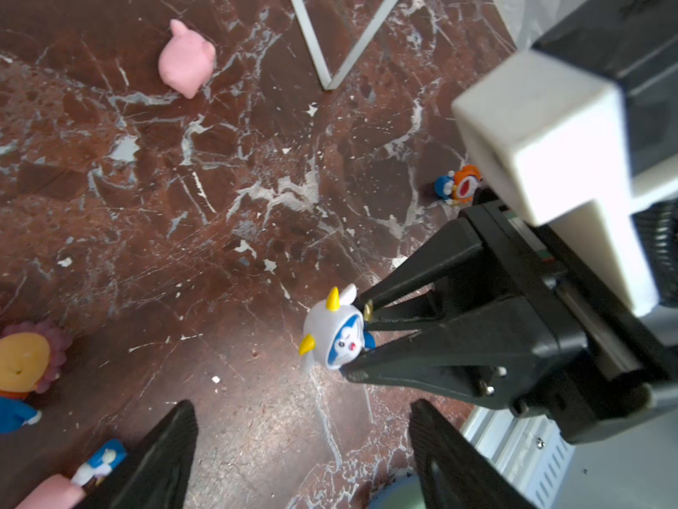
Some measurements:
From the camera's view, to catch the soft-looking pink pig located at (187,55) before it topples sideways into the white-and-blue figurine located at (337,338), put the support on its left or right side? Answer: Right
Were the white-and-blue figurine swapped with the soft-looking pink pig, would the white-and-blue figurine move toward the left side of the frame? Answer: Yes
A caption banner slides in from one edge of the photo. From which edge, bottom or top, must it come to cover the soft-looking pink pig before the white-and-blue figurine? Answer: Top
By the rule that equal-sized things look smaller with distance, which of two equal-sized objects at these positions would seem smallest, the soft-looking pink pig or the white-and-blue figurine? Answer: The soft-looking pink pig
